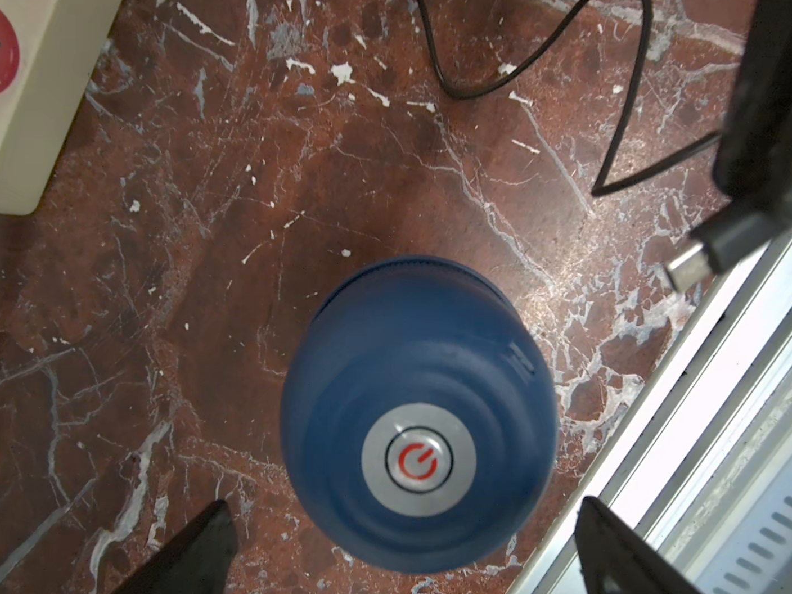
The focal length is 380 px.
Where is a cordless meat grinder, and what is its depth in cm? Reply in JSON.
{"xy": [417, 412], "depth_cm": 9.5}
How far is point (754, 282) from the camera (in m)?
0.201
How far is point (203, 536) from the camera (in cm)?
8.2
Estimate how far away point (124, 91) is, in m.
0.192
